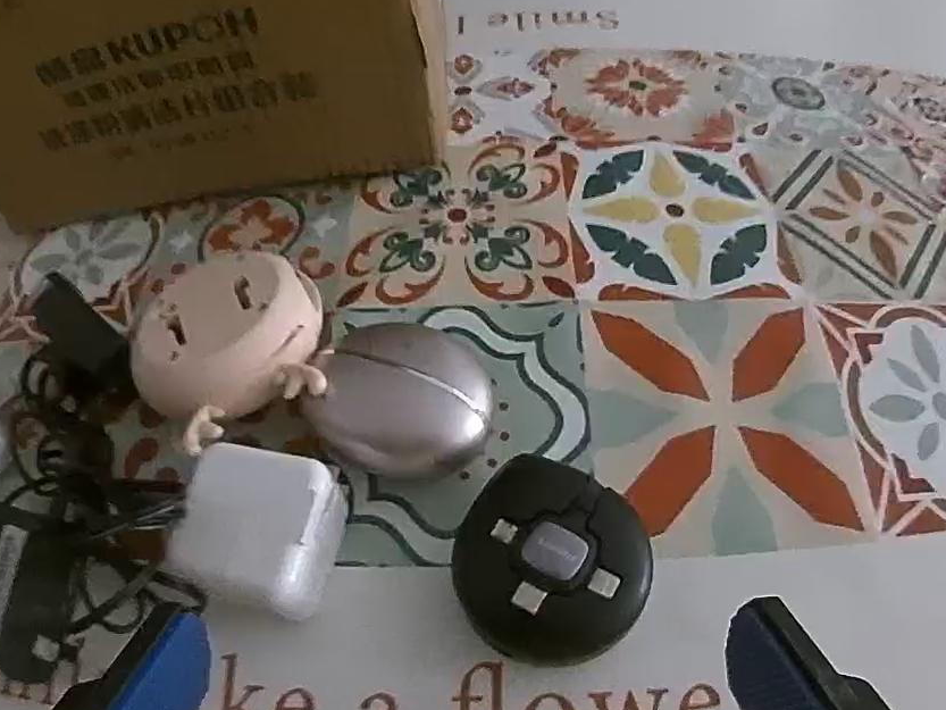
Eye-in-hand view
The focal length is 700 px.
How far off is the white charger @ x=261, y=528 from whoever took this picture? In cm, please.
19 cm
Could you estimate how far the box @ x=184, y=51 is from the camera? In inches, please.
9 in
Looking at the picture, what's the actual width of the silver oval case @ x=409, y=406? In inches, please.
2 in
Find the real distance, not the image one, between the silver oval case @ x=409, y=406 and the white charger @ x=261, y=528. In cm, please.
6 cm
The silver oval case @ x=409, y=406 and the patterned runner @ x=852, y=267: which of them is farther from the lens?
the patterned runner
